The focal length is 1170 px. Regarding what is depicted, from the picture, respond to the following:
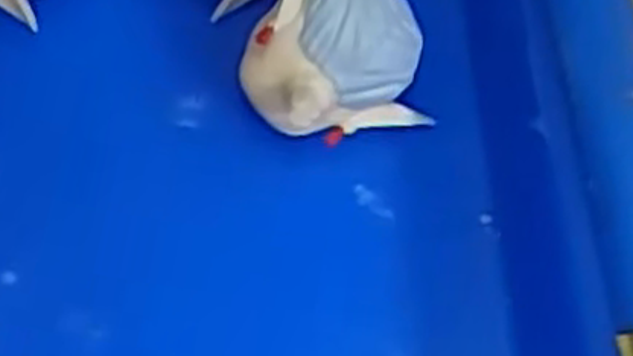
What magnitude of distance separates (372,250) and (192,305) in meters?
0.029

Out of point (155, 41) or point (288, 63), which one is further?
point (155, 41)

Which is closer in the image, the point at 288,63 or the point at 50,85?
the point at 288,63

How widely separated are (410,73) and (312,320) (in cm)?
4.0

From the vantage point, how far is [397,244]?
0.181 meters

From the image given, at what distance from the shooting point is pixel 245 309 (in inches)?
7.00

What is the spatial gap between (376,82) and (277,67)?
0.60 inches

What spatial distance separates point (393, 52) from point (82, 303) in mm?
60

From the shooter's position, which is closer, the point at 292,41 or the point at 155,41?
the point at 292,41

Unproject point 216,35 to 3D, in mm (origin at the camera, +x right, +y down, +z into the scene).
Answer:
(-17, -24, 196)

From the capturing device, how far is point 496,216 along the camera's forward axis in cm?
18.4

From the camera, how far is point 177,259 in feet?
0.598

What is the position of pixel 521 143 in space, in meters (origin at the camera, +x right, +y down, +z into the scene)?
(0.034, -0.006, 0.191)

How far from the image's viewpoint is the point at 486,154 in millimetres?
189

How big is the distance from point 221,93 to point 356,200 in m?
0.029

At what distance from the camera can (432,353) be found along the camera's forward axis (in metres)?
0.173

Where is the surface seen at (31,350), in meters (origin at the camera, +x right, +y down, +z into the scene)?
(-0.042, 0.026, 0.174)

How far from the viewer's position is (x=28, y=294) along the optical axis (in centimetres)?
17.8

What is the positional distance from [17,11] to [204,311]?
0.193ft

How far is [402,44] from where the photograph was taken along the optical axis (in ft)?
0.574

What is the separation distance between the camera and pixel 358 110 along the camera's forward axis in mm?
180
